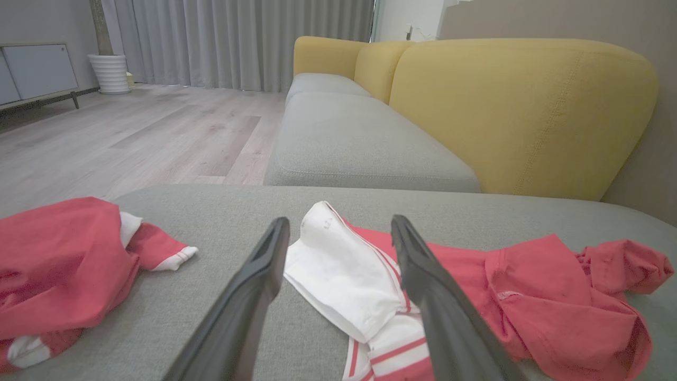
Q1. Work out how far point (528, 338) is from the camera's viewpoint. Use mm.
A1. 196

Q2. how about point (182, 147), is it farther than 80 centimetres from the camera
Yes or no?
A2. Yes.

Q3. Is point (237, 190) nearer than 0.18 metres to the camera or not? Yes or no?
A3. No.

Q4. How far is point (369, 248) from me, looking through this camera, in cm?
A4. 25.6

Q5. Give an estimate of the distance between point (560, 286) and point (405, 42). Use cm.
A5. 169.9

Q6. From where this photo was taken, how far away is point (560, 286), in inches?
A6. 9.0

